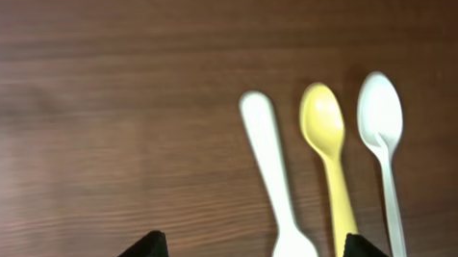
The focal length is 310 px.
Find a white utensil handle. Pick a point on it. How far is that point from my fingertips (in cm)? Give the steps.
Where the fingertips would meet: pixel (254, 247), depth ≈ 9.5 cm
White utensil handle: pixel (254, 103), depth ≈ 23.8 cm
Ahead = object depth - fingertip depth = 23.8 - 9.5 = 14.3 cm
Right of the fingertips ≈ 0.0 cm
Down from the fingertips ≈ -5.7 cm
Distance = √(ahead² + right² + down²) = √(14.3² + 0.0² + (-5.7)²) = 15.4 cm
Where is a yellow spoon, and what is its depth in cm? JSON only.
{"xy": [322, 129], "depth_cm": 23.7}
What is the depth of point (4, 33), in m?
0.22
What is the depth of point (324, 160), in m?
0.24
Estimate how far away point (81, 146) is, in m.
0.22
